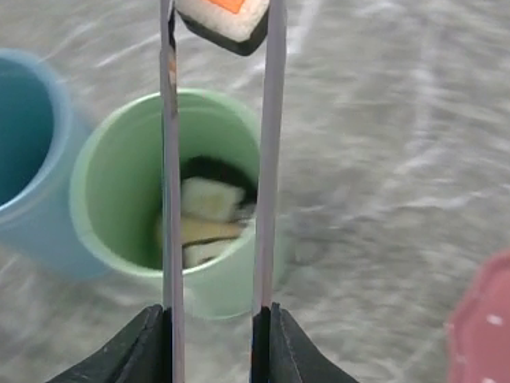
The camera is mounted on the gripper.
Assuming x increases rightward, does the green container @ 116,194 have a smaller x-coordinate than the image's centre pixel?
1: no
2: yes
Answer:
2: yes
Which thirds line could the green container @ 116,194 reach without crossing the centre of the frame: left or right?
1: left
2: right
Answer:
1: left
